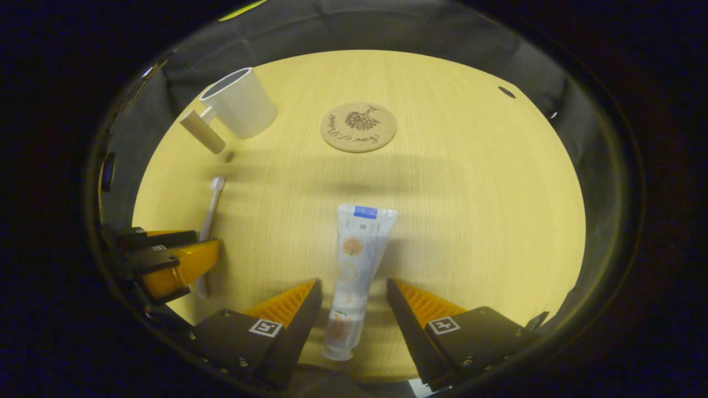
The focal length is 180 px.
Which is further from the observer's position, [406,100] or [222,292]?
[406,100]

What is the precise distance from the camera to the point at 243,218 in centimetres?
17.3

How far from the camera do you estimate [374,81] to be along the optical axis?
9.23 inches

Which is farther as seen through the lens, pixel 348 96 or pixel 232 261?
pixel 348 96

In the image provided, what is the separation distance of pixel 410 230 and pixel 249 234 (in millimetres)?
167

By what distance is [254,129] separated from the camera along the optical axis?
0.643 ft

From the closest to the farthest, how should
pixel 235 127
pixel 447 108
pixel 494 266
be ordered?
pixel 494 266
pixel 235 127
pixel 447 108

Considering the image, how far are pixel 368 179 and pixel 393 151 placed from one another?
4.9 cm

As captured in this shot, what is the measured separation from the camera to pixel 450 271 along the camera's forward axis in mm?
143

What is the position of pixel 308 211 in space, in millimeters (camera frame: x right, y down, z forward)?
(-46, 9, 170)

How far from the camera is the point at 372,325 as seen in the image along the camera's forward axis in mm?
132

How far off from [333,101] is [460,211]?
23.6cm

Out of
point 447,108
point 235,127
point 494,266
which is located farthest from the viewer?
point 447,108

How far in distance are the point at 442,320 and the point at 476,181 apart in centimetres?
17.1

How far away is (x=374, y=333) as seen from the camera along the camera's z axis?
0.422 ft

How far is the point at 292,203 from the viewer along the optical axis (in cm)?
17.4

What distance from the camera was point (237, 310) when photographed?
0.138 m

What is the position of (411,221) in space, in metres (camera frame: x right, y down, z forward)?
(0.053, 0.019, 0.162)

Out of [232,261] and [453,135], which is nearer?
[232,261]

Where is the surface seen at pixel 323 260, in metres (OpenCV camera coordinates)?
(-0.029, 0.059, 0.156)

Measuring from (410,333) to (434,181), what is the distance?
0.159m

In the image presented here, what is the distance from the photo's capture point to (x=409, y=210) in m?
0.165

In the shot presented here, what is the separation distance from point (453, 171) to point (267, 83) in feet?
1.324
